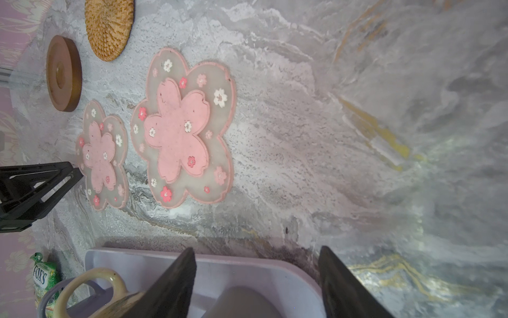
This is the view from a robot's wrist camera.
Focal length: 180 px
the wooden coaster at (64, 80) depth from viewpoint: 28.7 centimetres
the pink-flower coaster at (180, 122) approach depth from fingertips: 11.2 centimetres
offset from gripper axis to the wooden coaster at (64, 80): 30.3 centimetres left / 5.8 centimetres up
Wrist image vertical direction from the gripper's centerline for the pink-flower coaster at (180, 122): up
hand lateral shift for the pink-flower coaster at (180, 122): 7.2 centimetres left
